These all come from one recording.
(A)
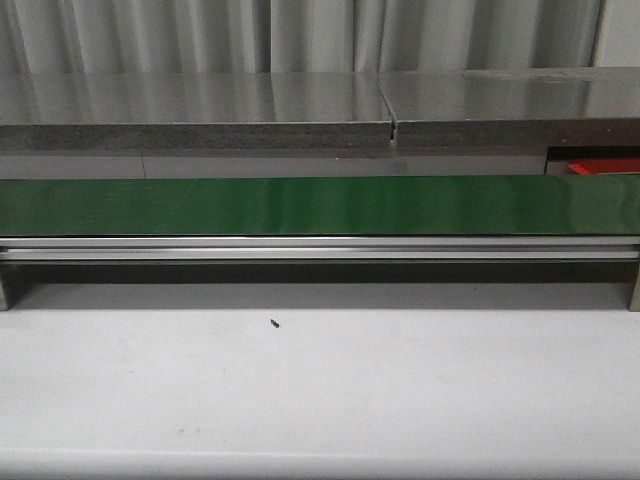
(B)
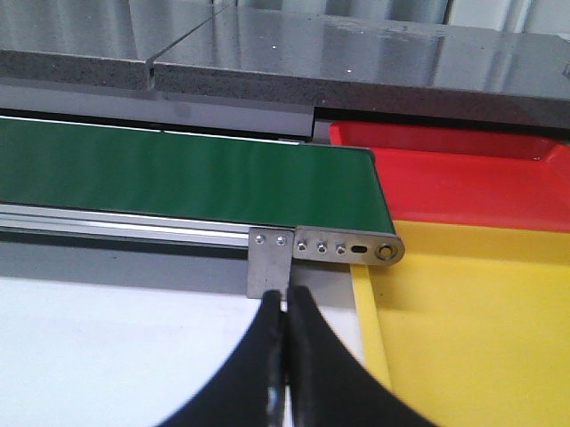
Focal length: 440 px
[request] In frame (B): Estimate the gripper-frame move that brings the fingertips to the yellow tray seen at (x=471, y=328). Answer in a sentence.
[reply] My fingers reach the yellow tray seen at (x=471, y=328) once I move 14.0 centimeters to the right, 13.7 centimeters down and 18.5 centimeters forward.
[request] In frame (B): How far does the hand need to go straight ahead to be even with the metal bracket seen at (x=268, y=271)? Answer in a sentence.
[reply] Along the gripper's pointing direction, the metal bracket seen at (x=268, y=271) lies ahead of the fingertips by 20.0 centimeters.
